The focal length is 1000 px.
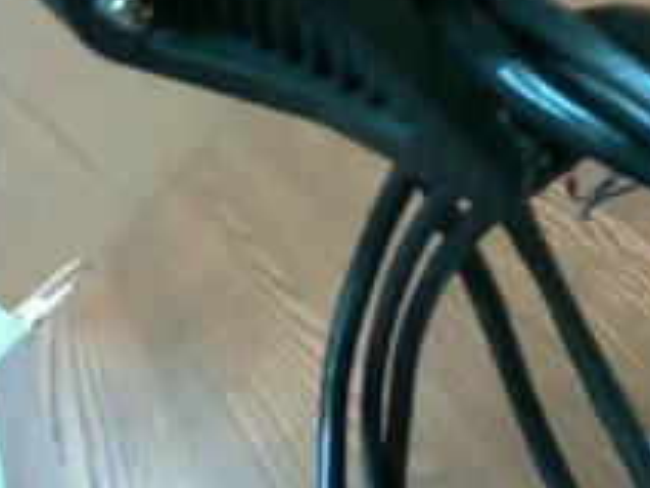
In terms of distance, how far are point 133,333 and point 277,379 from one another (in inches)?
8.45

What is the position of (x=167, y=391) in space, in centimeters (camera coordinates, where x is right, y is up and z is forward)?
(-10.9, -10.6, 75.1)

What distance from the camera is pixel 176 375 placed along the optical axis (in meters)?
0.754

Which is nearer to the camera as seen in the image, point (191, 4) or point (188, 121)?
point (191, 4)

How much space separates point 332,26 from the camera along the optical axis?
11.6cm

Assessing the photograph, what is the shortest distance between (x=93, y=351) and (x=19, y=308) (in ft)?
0.489

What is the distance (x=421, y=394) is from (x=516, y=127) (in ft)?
1.499

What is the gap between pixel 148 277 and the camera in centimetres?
88.7

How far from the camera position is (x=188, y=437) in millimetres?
694

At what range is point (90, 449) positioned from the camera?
2.534 ft

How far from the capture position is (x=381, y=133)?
0.126 m

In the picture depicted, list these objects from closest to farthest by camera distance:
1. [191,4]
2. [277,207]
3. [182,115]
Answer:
[191,4] → [277,207] → [182,115]

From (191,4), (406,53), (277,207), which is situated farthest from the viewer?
(277,207)

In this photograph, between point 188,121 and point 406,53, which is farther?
point 188,121

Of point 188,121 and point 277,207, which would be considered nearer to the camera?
point 277,207

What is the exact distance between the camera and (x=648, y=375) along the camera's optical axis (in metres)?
0.454

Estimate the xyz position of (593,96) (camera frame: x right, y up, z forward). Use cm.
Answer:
(2.7, 1.5, 9.7)

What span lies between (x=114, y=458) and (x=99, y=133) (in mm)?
341

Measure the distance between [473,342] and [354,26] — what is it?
1.494ft

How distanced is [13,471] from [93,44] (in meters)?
0.737

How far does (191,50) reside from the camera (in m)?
0.144

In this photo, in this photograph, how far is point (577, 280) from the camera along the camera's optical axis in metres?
0.526

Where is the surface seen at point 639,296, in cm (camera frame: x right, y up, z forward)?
(15.9, -2.6, 48.8)
